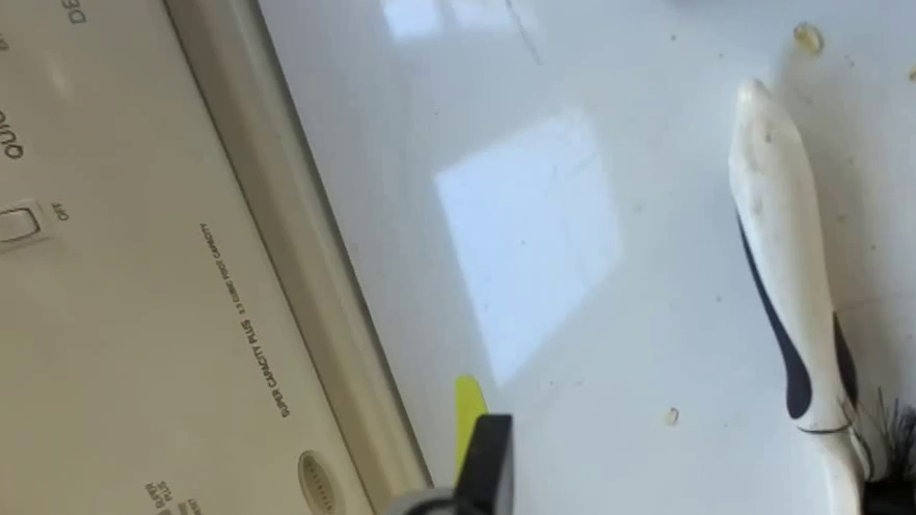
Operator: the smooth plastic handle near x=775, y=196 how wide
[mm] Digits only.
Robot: 24
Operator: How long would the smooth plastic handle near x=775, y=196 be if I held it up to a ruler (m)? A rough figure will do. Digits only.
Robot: 0.12
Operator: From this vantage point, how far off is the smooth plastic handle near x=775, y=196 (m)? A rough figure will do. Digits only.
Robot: 0.24
